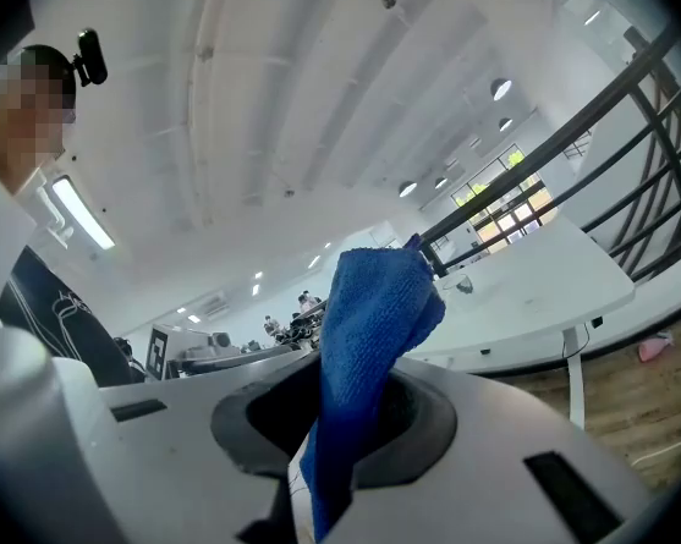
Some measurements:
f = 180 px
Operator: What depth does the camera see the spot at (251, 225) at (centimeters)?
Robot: 368.2 cm.
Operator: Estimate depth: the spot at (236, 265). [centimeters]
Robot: 343.2 cm.
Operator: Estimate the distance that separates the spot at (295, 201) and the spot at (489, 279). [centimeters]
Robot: 450.1 cm.
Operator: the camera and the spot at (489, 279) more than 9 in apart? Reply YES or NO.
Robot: YES.
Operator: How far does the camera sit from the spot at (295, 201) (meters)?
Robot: 4.330 m.
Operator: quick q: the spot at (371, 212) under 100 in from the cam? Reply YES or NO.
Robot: NO.
